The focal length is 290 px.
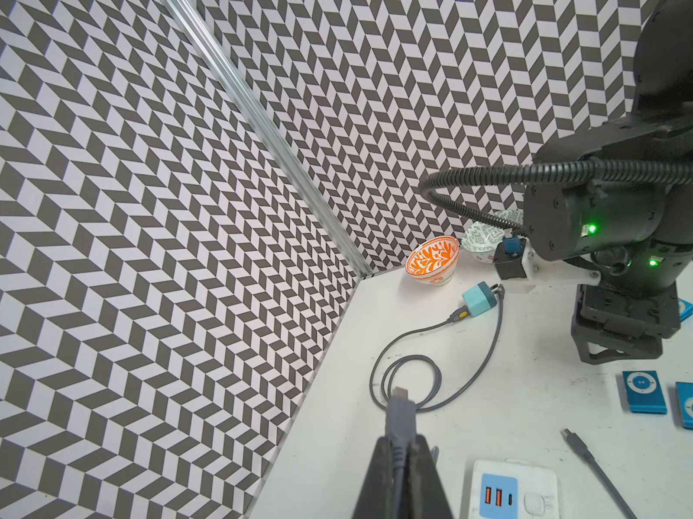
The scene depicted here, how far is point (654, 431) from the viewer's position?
8.77 inches

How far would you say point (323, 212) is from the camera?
750 millimetres

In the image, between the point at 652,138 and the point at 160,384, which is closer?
the point at 652,138

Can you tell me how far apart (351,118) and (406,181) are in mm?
165

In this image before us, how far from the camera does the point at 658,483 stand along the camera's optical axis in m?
0.20

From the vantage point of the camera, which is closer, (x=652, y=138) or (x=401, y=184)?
(x=652, y=138)

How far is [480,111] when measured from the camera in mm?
509

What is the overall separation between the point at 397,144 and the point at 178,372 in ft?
1.76

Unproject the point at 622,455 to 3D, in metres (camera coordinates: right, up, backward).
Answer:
(0.256, -0.171, -0.226)

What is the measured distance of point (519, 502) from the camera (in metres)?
0.24

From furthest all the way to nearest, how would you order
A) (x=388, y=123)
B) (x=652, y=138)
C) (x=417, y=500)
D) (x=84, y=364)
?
(x=388, y=123)
(x=84, y=364)
(x=652, y=138)
(x=417, y=500)

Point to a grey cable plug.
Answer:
(400, 415)

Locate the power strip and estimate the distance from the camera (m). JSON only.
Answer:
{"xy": [516, 490], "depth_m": 0.248}

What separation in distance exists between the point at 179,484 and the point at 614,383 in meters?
0.56

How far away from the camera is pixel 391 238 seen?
2.456ft

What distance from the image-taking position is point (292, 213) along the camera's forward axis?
700 mm

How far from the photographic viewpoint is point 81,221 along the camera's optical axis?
1.394 ft

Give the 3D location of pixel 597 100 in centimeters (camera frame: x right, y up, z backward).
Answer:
(40.2, 24.1, -43.1)

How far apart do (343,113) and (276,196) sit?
216 millimetres
